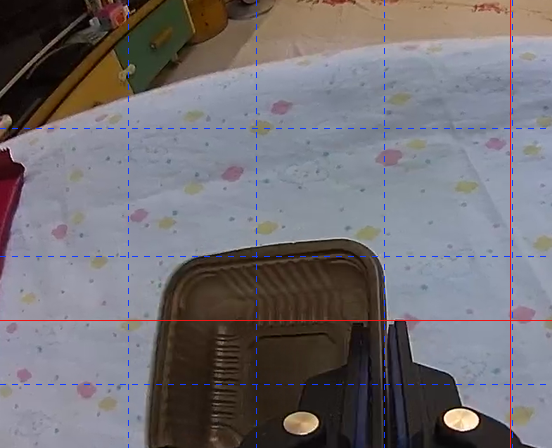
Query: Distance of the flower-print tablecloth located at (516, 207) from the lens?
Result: about 152 millimeters
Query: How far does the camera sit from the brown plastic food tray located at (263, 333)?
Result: about 140 millimeters
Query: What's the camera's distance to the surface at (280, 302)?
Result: about 139 millimeters
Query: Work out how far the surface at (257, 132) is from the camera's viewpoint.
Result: about 199 millimeters
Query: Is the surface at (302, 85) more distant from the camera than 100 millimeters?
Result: yes
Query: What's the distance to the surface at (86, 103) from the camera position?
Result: about 1298 millimeters
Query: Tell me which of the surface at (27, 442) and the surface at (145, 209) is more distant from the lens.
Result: the surface at (145, 209)
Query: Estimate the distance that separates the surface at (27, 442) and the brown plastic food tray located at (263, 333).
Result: about 117 millimeters
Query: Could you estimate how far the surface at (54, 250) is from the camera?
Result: about 200 millimeters
